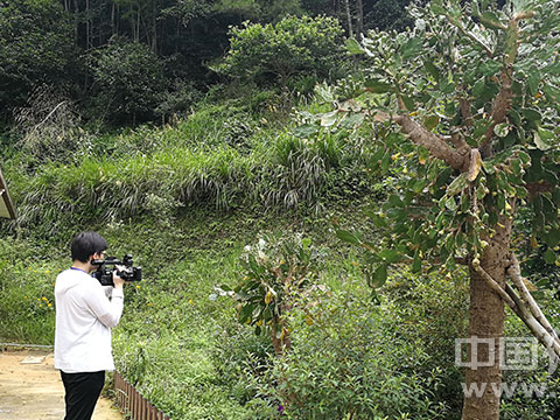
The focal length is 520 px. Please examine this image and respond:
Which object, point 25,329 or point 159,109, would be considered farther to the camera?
point 159,109

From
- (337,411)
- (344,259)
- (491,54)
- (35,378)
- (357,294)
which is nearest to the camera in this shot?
(491,54)

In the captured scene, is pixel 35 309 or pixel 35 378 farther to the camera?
pixel 35 309

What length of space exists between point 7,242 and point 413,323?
8365 mm

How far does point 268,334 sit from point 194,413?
2.57 ft

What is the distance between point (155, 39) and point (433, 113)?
15138mm

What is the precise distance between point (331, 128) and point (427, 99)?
51 cm

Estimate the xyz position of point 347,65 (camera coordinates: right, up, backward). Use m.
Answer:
(1.66, 3.56, -12.64)

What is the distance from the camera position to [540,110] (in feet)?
7.84

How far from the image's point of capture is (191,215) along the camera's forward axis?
9.43 m

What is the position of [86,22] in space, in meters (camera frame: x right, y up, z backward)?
(-6.11, 5.95, -16.83)

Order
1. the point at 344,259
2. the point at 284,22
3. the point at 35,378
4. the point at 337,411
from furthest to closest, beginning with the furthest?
the point at 284,22, the point at 344,259, the point at 35,378, the point at 337,411

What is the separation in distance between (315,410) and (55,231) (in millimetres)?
8256

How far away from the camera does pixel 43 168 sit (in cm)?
1110

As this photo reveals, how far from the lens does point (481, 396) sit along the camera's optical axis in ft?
8.27

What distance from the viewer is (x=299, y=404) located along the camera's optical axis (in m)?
3.01

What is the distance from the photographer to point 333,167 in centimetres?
879

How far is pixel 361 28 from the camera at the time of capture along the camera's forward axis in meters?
15.4

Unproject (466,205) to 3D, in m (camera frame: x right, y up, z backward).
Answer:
(0.80, 0.02, -2.18)

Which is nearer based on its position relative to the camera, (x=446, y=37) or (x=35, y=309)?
(x=446, y=37)

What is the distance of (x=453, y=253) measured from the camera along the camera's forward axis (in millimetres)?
2334

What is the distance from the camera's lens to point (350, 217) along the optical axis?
321 inches

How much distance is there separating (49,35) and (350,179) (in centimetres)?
1064
